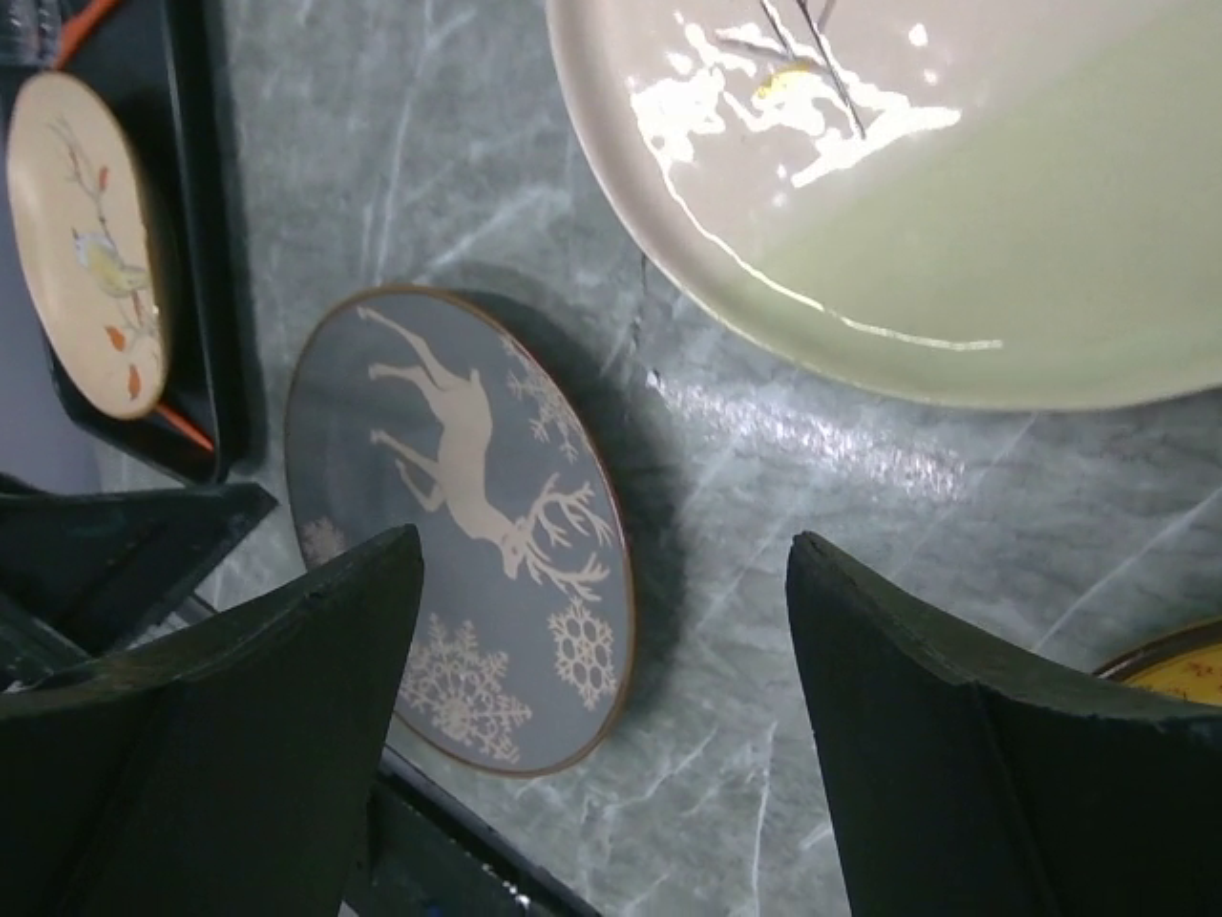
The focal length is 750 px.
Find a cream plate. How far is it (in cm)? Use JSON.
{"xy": [83, 201], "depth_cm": 46.8}
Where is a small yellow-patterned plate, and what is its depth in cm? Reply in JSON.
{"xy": [1180, 663], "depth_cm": 17.1}
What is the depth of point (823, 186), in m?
0.169
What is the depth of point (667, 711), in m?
0.289
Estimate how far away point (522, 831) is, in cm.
36.7
